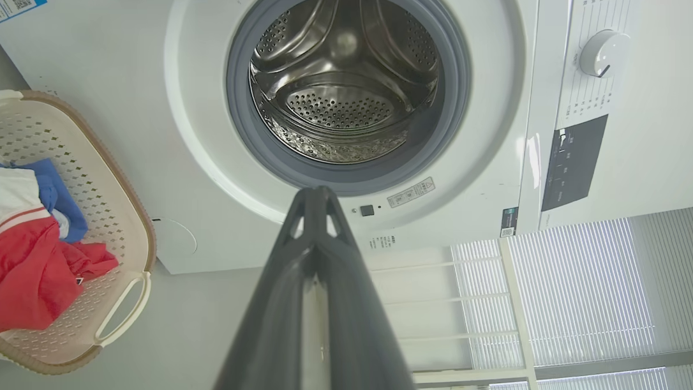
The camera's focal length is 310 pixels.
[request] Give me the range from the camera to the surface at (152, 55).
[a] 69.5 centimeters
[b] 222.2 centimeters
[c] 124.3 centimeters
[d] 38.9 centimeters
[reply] d
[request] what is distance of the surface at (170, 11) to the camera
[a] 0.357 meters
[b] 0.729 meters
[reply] a
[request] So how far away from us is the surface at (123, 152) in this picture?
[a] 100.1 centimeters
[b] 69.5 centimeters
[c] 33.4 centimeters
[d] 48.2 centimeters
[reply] d
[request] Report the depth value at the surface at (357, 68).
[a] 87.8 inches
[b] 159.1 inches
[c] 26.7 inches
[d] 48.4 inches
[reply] c
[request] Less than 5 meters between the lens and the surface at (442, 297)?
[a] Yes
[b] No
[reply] a
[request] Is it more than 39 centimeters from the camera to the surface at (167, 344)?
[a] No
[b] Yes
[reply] b
